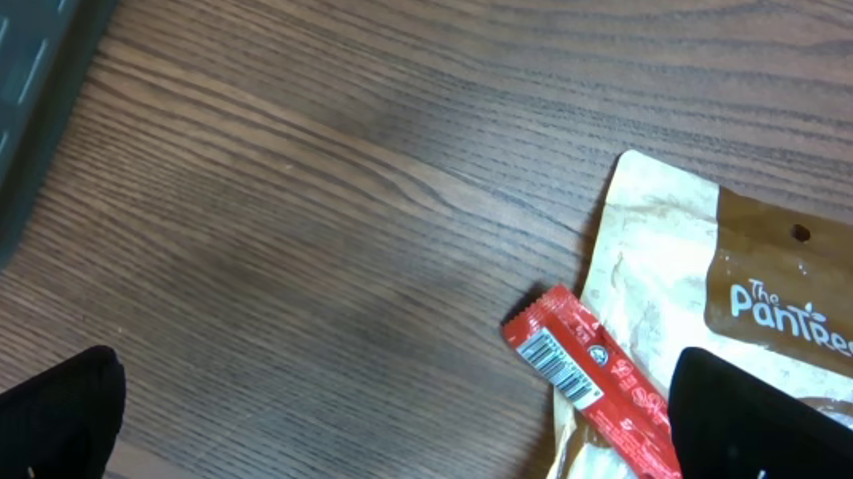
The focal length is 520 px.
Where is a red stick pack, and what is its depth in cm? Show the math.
Location: (556, 334)
Opposite edges: (582, 411), (632, 363)
Size in the image = √((632 - 582)² + (411 - 363)²) = 69 px
Real size ≈ 2.7 cm
Distance from the camera = focal length · real size / size in the image = 520 · 2.7 / 69 = 20.3 cm
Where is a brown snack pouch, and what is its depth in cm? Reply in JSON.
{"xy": [729, 274], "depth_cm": 20.1}
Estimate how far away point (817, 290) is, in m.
0.201
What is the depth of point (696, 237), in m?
0.205
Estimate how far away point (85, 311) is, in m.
0.224
